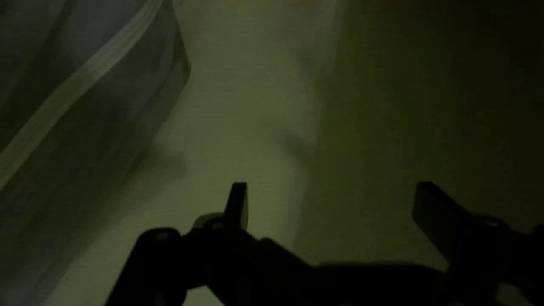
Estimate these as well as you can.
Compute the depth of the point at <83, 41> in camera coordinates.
15.4 inches.
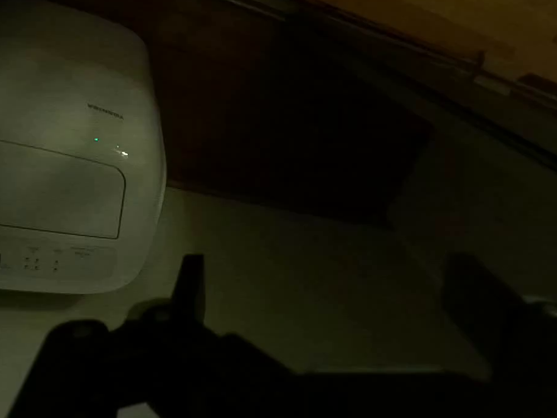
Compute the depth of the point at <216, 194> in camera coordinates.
44.2 inches.
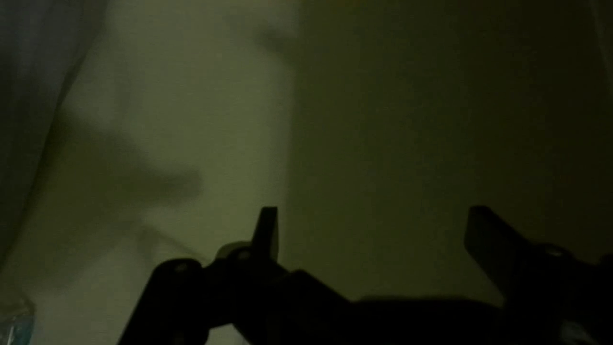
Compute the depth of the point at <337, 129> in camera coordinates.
24.3 inches.
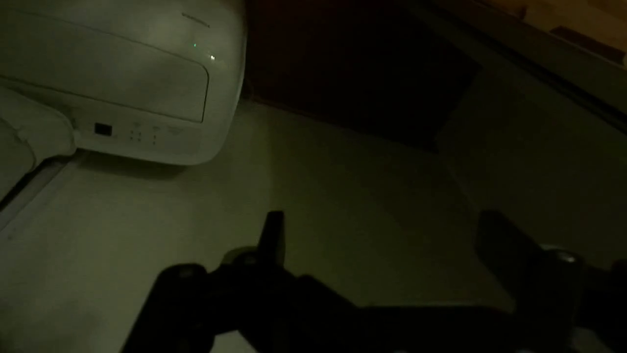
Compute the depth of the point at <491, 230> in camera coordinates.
5.9 inches.
